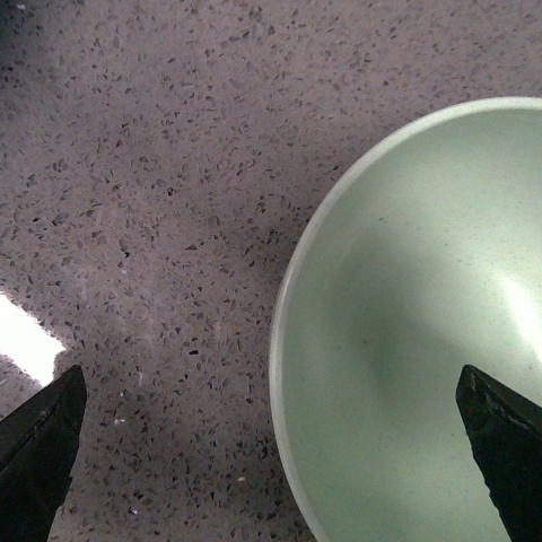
State the distance between the gripper fingertips and the green bowl at pixel (430,328).
a) 0.046 m b) 0.081 m
=> b)
